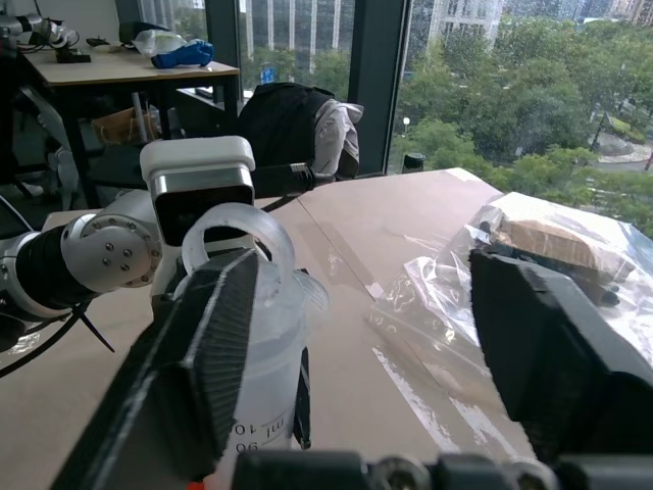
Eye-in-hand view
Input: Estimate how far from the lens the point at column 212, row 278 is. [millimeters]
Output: Somewhere near 80 millimeters.
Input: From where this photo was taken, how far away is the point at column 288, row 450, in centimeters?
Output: Its depth is about 5.5 centimeters.
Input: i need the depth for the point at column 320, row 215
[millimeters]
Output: Roughly 576 millimeters.
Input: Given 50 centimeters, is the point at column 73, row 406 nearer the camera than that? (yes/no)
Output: Yes
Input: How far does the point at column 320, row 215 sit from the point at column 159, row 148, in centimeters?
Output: It's about 40.4 centimeters.
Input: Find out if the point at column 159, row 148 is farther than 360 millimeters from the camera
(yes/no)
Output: No
